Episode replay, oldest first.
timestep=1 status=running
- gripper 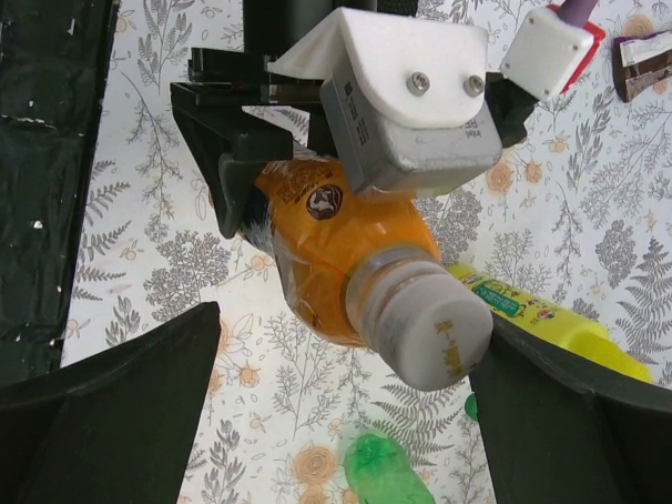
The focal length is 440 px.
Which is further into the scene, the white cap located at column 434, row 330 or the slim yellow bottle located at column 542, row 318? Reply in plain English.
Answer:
Looking at the white cap located at column 434, row 330 and the slim yellow bottle located at column 542, row 318, the one further back is the slim yellow bottle.
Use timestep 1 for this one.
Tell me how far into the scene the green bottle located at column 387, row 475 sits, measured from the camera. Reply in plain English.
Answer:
The green bottle located at column 387, row 475 has a depth from the camera of 370 millimeters.
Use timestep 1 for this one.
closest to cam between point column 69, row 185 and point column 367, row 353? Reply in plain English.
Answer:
Between point column 69, row 185 and point column 367, row 353, the lens is nearest to point column 69, row 185.
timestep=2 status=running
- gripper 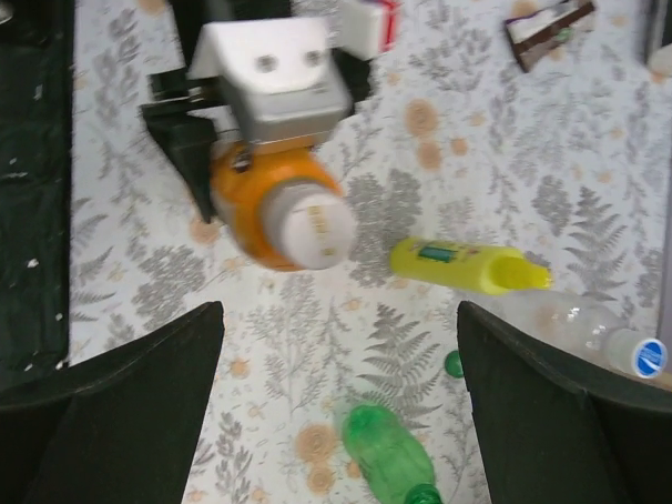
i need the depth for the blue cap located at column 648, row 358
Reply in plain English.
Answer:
Relative to the camera, the blue cap located at column 648, row 358 sits at a depth of 297 millimeters.
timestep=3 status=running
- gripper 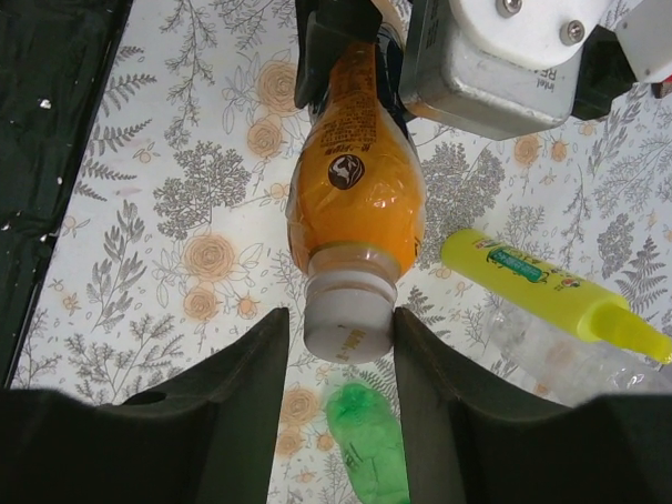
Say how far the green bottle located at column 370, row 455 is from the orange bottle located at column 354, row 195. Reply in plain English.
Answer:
A string stretched from the green bottle located at column 370, row 455 to the orange bottle located at column 354, row 195 would measure 268 millimeters.
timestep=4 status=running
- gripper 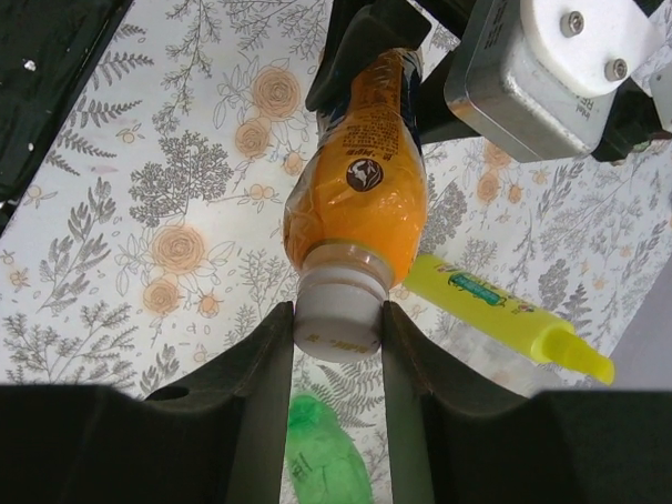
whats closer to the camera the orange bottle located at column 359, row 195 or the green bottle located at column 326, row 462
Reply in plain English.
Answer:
Of the two, the orange bottle located at column 359, row 195 and the green bottle located at column 326, row 462, the one nearest the camera is the orange bottle.
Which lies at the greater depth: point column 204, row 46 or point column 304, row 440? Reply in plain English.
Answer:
Seen from the camera, of point column 204, row 46 and point column 304, row 440 the further one is point column 304, row 440.
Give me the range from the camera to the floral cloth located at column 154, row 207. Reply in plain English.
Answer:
In camera coordinates, the floral cloth located at column 154, row 207 has a depth of 336 millimeters.
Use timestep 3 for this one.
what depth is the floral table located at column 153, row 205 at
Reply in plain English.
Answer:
The range from the camera to the floral table located at column 153, row 205 is 337 millimeters.
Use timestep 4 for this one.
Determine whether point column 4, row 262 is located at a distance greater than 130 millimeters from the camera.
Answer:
yep
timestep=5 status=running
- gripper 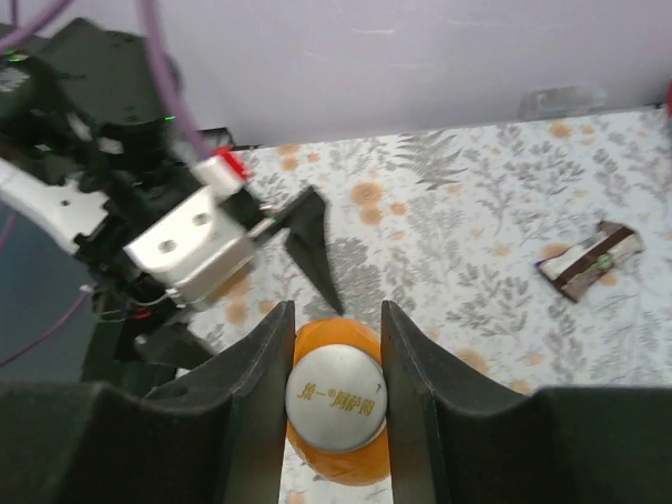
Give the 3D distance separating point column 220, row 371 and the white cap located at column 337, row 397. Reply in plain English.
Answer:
The distance of point column 220, row 371 from the white cap located at column 337, row 397 is about 43 millimeters.
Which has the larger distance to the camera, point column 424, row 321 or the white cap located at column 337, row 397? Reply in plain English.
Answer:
Out of point column 424, row 321 and the white cap located at column 337, row 397, the one further from the camera is point column 424, row 321.
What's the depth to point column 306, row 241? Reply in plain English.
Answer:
From where the picture was taken, point column 306, row 241 is about 297 millimeters away.
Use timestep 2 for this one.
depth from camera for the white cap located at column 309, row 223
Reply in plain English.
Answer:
From where the picture was taken, the white cap located at column 309, row 223 is about 157 millimeters away.
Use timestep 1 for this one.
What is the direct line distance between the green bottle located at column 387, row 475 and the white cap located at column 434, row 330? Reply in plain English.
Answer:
The 3D distance between the green bottle located at column 387, row 475 and the white cap located at column 434, row 330 comes to 315 millimeters.
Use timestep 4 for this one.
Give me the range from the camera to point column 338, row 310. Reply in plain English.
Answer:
The range from the camera to point column 338, row 310 is 138 millimeters.
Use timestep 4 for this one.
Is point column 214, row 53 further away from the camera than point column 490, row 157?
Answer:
nope
